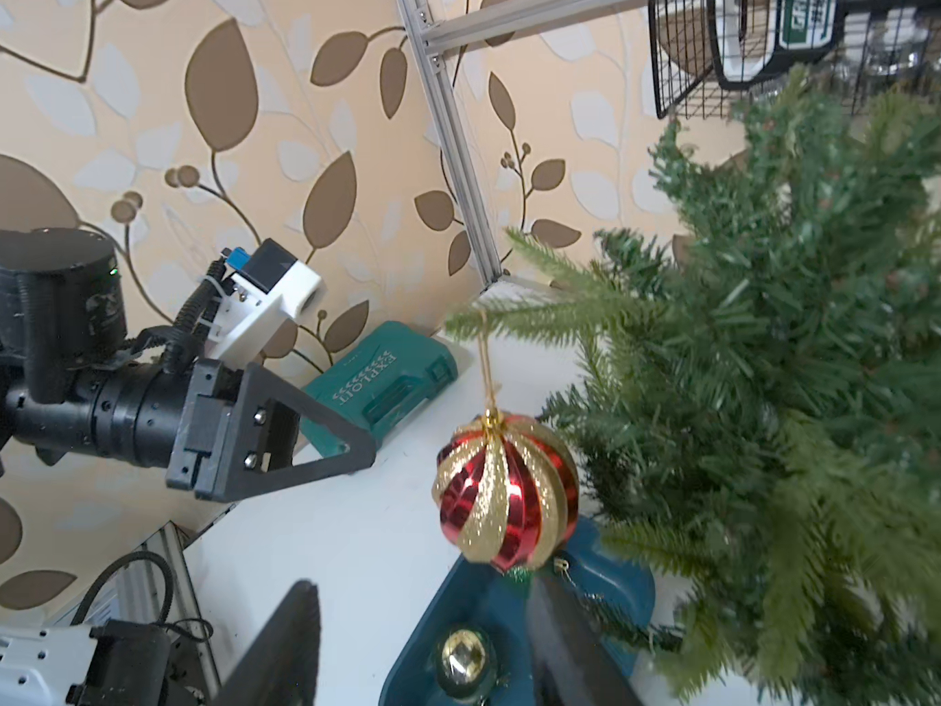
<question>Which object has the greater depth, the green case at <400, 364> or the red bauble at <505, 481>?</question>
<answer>The green case is further.</answer>
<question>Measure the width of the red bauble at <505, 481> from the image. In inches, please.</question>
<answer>Roughly 2.9 in.</answer>
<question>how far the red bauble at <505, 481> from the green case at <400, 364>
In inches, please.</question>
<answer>I get 21.0 in.</answer>
